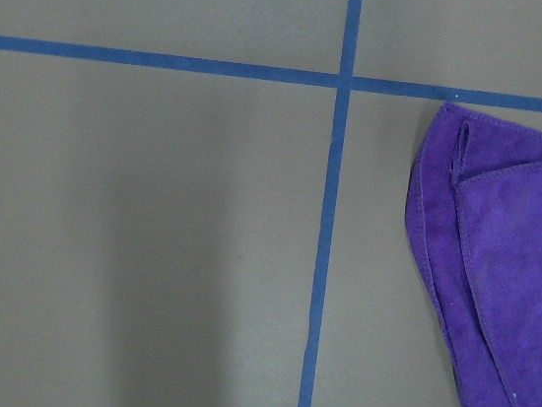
### What's the 3D distance point (76, 387) to point (519, 203)? A rough figure will do.
37 cm.

### From this vantage point, how far off is point (519, 203)? A rough figure will do.
34 cm.

### Report the point-to-point distance between point (31, 1) and point (211, 324). A rough figure will do.
27 cm.

### Please give distance of point (240, 245) from point (472, 306). A rough figure will do.
18 cm.

### Given 20 cm, is point (31, 1) nearer the camera than that?
Nope.

